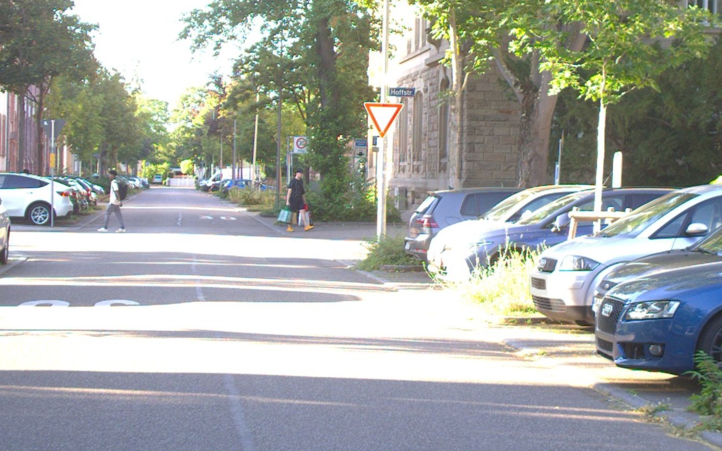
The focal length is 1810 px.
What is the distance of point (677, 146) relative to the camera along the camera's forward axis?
5385 cm

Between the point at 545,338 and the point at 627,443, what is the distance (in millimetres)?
7091

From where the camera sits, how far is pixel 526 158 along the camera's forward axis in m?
62.6

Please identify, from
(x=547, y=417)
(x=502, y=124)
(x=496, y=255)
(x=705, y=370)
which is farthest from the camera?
(x=502, y=124)

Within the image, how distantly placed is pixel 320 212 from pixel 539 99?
7935mm

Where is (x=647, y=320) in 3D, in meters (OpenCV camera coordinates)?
(2.14, 0.71, 13.54)

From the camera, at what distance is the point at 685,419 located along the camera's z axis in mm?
12271

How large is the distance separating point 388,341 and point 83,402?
569 cm

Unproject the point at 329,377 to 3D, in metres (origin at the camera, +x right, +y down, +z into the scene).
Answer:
(-0.25, 1.20, 14.38)

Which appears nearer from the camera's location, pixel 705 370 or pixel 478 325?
pixel 705 370

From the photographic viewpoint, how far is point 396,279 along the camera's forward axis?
29.0 m

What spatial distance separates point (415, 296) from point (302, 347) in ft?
27.8

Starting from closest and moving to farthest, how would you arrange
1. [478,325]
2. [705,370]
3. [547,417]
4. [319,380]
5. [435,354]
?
1. [547,417]
2. [705,370]
3. [319,380]
4. [435,354]
5. [478,325]

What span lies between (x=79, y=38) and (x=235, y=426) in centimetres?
5335

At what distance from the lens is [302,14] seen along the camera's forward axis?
2522 inches

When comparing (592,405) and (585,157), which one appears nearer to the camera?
(592,405)

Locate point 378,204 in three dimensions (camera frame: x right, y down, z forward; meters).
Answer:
(0.59, -0.70, 60.65)

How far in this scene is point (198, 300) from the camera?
22.7 m

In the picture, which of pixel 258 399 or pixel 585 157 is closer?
pixel 258 399

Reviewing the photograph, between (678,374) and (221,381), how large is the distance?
3.44 meters

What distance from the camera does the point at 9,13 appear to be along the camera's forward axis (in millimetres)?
59548

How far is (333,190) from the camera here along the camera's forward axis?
60.8 m

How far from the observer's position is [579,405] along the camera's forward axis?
1318 centimetres
